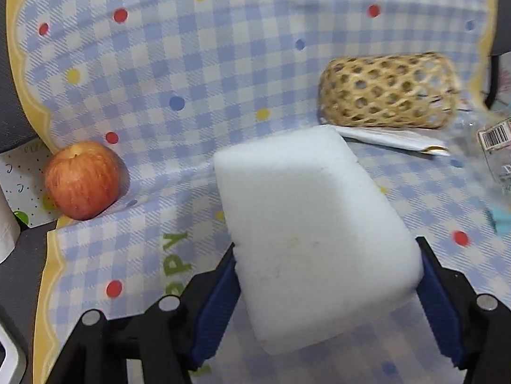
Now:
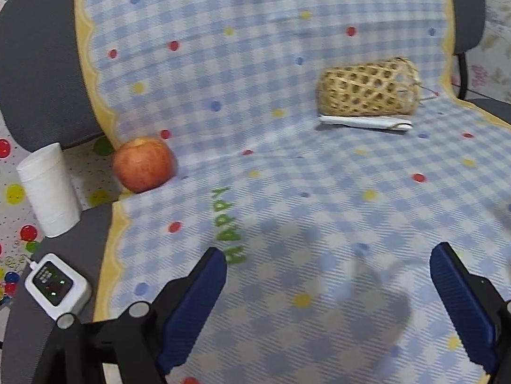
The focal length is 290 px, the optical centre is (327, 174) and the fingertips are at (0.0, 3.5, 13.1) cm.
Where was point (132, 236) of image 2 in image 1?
[65, 290]
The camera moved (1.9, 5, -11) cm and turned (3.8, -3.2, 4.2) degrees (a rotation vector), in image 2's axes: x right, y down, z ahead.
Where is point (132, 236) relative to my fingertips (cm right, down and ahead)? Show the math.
Same point in image 1: (65, 290)
Lens distortion: too large to triangulate
Depth by eye ≈ 25.8 cm
Right of the camera ≈ -21.3 cm
Down from the camera ≈ 6.7 cm
From the fingertips = (right, down, depth) - fingertips = (-21.3, 6.7, 25.8) - (0.0, 3.5, 13.1) = (-21.3, 3.2, 12.7) cm
If I closed now, would that point be between the fingertips? no
